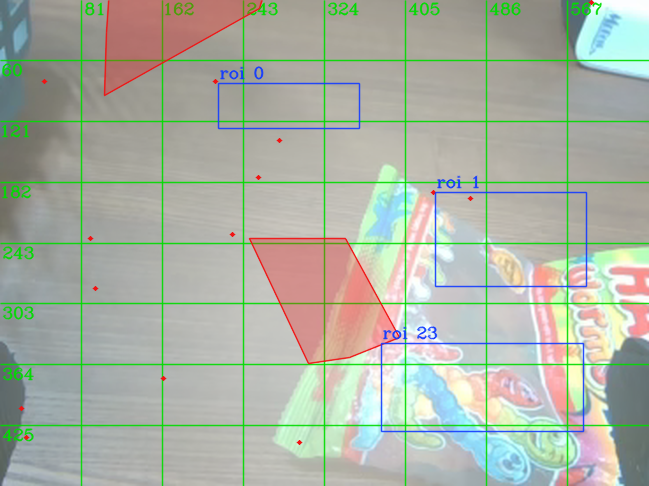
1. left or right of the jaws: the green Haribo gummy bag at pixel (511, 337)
right
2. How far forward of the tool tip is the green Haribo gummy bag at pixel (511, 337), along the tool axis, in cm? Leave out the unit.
11.7
